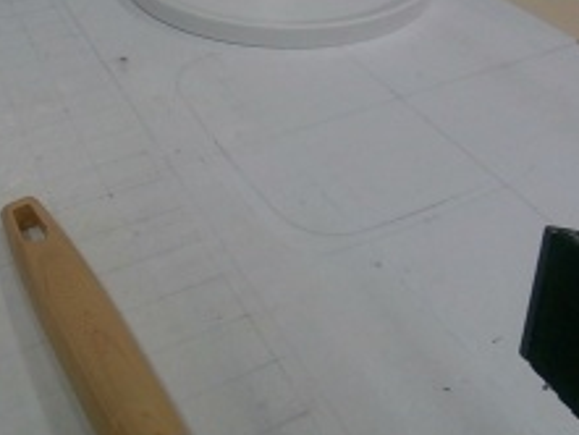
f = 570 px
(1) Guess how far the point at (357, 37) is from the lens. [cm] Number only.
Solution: 33.5
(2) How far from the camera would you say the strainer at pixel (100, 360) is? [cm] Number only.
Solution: 15.9
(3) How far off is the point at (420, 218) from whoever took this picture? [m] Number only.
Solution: 0.241
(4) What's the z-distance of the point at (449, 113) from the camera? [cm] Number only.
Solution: 29.5
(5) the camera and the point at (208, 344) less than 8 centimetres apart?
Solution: nope
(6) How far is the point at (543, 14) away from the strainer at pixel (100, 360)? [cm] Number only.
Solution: 34.6
